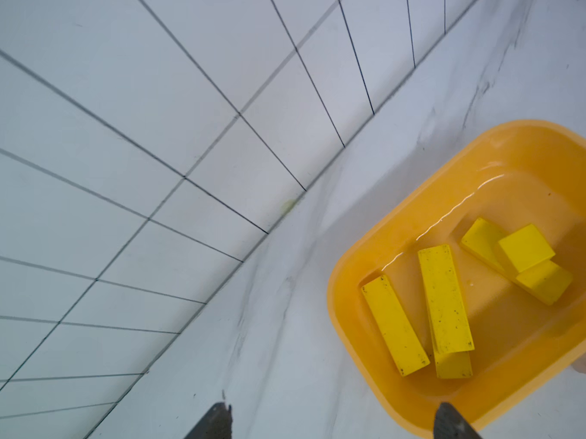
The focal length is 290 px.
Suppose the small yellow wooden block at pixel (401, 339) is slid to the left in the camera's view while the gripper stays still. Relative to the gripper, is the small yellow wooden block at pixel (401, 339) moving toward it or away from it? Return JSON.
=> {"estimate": "toward it"}
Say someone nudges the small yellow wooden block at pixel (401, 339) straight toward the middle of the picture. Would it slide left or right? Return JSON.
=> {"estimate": "left"}
